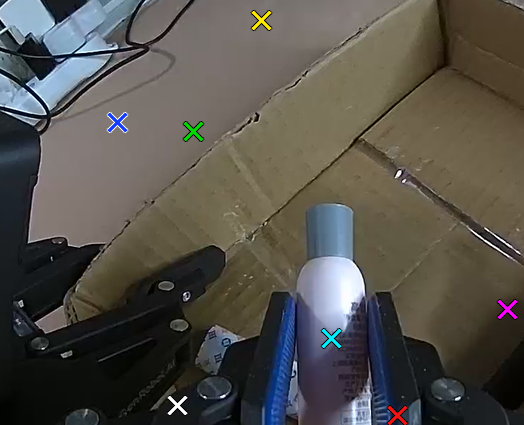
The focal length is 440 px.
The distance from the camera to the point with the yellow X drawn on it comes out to 345 millimeters.
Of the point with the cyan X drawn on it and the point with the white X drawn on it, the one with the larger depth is the point with the cyan X drawn on it.
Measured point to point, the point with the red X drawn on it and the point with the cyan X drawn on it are 43 millimeters apart.
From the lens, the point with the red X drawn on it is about 71 millimeters away.
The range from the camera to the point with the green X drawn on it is 302 millimeters.
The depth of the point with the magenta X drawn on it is 167 millimeters.
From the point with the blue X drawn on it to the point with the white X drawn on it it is 305 millimeters.
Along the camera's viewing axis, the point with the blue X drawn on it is 342 millimeters out.
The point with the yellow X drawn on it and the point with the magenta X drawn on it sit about 294 millimeters from each other.
